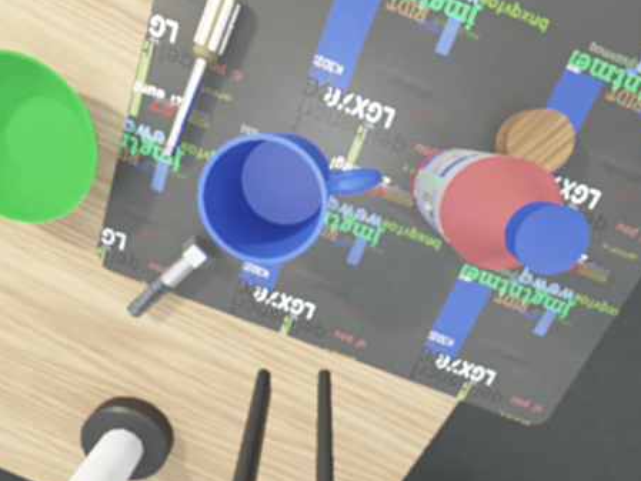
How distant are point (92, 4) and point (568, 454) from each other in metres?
1.865

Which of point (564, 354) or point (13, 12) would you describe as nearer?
point (13, 12)

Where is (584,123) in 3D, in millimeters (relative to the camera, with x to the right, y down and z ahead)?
(207, -92, 320)

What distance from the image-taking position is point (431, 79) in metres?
0.318

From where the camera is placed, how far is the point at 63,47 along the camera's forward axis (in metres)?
0.326

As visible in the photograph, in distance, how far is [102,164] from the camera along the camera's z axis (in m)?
0.349

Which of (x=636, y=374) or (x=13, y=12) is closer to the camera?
(x=13, y=12)

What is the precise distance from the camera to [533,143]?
302 millimetres

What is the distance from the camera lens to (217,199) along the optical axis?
0.274 meters

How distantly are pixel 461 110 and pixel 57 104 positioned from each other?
0.327 m

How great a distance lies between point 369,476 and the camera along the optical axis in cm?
41.9

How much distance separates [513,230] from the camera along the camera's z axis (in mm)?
176

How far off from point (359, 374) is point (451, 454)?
138.2 cm

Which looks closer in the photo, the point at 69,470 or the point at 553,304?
the point at 553,304

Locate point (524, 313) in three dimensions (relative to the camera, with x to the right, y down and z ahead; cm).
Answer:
(18.3, 6.5, 36.3)

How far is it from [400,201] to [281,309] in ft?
0.474

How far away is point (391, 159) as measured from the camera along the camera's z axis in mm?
335
